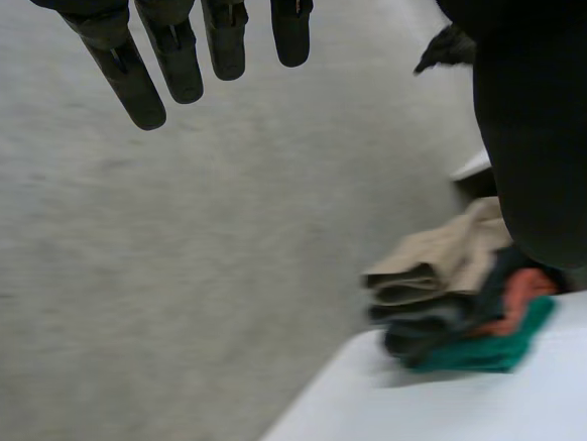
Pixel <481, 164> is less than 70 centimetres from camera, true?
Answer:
nope
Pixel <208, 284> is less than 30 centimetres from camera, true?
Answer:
nope
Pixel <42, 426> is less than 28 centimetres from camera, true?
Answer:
nope
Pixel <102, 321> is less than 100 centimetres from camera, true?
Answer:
yep
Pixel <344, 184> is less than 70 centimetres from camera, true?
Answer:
nope
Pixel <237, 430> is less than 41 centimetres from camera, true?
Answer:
nope
